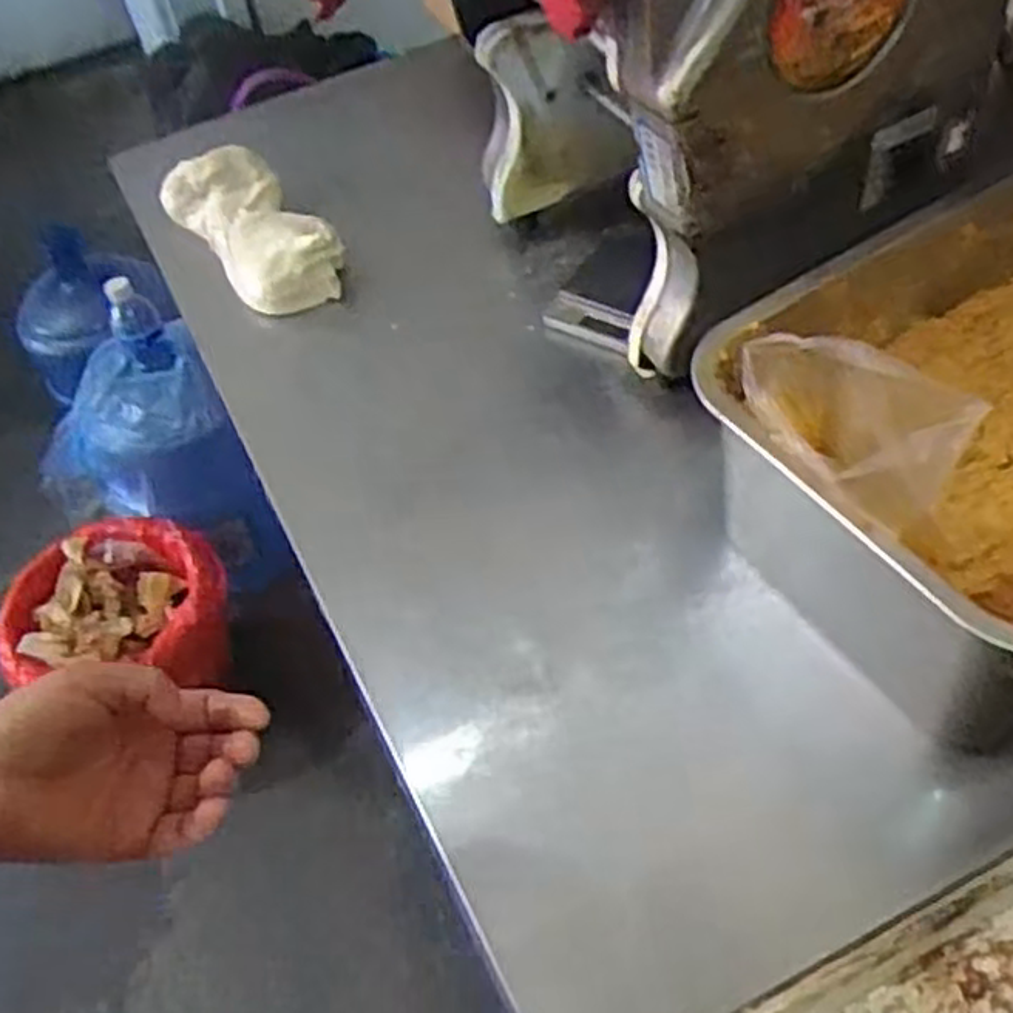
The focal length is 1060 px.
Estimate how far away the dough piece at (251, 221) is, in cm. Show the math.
Endpoints: (183, 160), (327, 303)
Actual size ≈ 17.6 cm
Apparent size = √((327 - 183)² + (303 - 160)²) = 203 px
Depth = focal length · actual size / apparent size = 1060 · 17.6 / 203 = 91.9 cm
